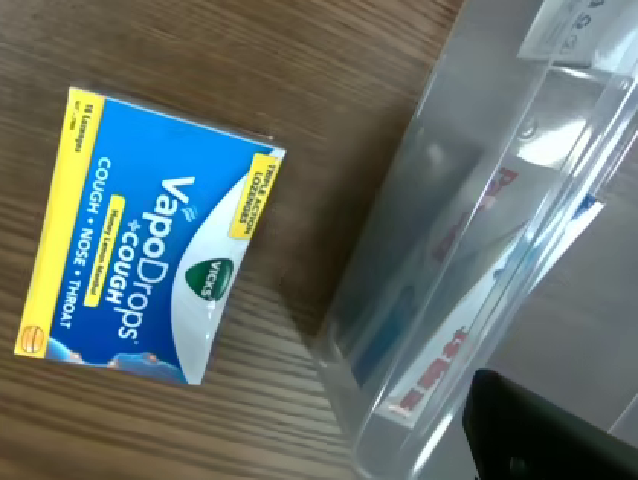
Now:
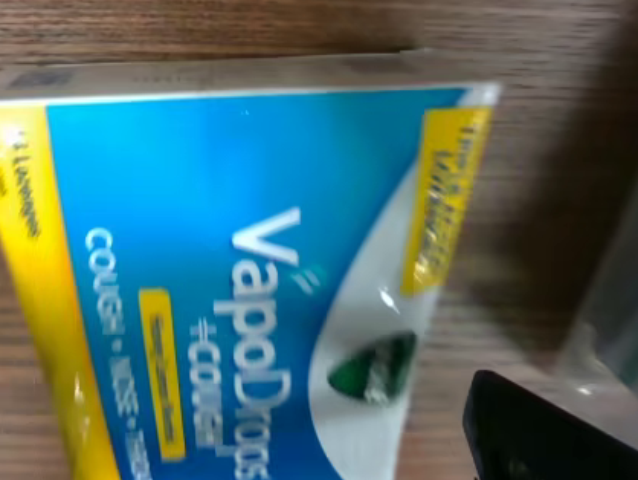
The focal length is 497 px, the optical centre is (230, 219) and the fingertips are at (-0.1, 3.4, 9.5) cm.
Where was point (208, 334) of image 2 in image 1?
[135, 229]
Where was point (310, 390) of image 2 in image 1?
[175, 280]
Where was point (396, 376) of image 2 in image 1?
[218, 285]
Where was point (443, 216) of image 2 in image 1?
[255, 204]
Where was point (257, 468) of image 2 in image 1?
[132, 331]
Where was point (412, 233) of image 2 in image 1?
[240, 206]
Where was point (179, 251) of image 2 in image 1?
[137, 180]
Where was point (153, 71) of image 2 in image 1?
[148, 103]
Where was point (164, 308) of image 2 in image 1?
[120, 208]
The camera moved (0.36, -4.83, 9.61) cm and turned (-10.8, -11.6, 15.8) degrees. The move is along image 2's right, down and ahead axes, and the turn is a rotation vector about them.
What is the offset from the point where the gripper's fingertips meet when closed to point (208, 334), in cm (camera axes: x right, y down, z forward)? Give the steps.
Match in image 1: (135, 229)
Lens distortion: small
Corrected for the turn = (135, 229) rotated by (10.8, 11.6, -15.8) degrees = (229, 148)
Shift in y = 148 - 334 = -186 px
Pixels from centre = 148 - 219 = -71 px
Depth = (focal length * move down - pixels from centre * move ahead) / shift = (497 * (-4.83) - (-71) * 9.61) / (-186) = (-2400.51 - (-682.31)) / (-186) = -1718.2 / (-186) = 9.2 cm
Right of the camera = (x - centre x) * depth / focal length = (208 - 230) * 9.2 / 497 = -0.4 cm
Down from the camera = (y - centre y) * depth / focal length = (334 - 219) * 9.2 / 497 = 2.1 cm
Offset = (right, down, depth) - fingertips = (-0.4, 2.1, 9.2) - (-0.1, 3.4, 9.5) = (-0.3, -1.3, -0.3) cm
Would the fingertips close on that exact spot? maybe
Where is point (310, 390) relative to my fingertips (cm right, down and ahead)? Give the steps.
Match in image 1: (175, 280)
Lens distortion: small
Corrected for the turn = (175, 280) rotated by (10.8, 11.6, -15.8) degrees = (281, 186)
Shift in y = 186 - 390 = -204 px
Pixels from centre = 186 - 219 = -33 px
Depth = (focal length * move down - pixels from centre * move ahead) / shift = (497 * (-4.83) - (-33) * 9.61) / (-204) = (-2400.51 - (-317.13)) / (-204) = -2083.38 / (-204) = 10.2 cm
Right of the camera = (x - centre x) * depth / focal length = (310 - 230) * 10.2 / 497 = 1.6 cm
Down from the camera = (y - centre y) * depth / focal length = (390 - 219) * 10.2 / 497 = 3.5 cm
Offset = (right, down, depth) - fingertips = (1.6, 3.5, 10.2) - (-0.1, 3.4, 9.5) = (1.7, 0.1, 0.7) cm
Would the fingertips close on that exact spot? maybe
